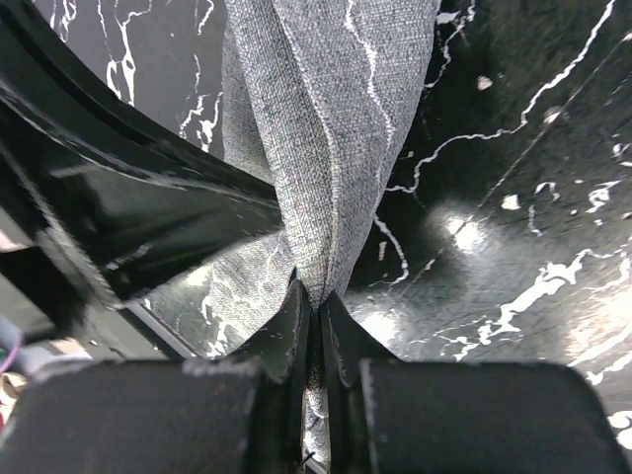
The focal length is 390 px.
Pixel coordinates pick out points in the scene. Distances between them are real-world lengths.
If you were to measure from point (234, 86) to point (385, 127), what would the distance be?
0.335 ft

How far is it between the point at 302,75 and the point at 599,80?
101mm

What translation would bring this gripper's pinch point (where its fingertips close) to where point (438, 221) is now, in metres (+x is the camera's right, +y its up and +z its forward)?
(0.056, 0.028, 0.028)

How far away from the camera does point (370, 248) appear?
0.202 m

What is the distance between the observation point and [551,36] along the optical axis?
130mm

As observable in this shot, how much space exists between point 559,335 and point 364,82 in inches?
5.55

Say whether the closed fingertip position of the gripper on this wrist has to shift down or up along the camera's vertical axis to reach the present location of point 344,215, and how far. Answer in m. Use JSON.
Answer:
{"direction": "up", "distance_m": 0.027}

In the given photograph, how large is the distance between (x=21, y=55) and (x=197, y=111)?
126mm

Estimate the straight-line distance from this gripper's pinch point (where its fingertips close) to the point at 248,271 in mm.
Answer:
90

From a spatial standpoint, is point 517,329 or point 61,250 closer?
point 61,250

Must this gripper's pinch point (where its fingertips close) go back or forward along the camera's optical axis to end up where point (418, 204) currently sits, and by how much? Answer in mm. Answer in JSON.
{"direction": "forward", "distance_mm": 30}

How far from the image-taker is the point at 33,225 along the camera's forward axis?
0.108 meters

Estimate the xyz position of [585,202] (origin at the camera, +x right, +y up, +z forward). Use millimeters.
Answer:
(101, 15, 145)

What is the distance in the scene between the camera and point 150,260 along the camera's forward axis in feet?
0.481

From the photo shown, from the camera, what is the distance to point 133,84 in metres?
0.238

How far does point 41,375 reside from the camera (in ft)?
0.109

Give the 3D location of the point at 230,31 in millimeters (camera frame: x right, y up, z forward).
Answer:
(-43, 102, 185)

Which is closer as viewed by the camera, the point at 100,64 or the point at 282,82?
the point at 282,82

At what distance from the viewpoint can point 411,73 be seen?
124mm

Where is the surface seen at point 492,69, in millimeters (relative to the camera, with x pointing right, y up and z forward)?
(64, 64, 143)

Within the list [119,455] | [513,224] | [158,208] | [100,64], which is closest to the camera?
[119,455]

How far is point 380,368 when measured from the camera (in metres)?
0.034

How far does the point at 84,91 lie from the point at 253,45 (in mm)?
54

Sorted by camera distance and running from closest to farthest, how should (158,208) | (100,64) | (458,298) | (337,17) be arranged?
1. (337,17)
2. (158,208)
3. (458,298)
4. (100,64)

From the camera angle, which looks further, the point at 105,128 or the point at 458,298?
the point at 458,298

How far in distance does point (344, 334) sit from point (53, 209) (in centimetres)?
9.0

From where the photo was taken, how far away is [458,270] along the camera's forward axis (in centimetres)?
18.3
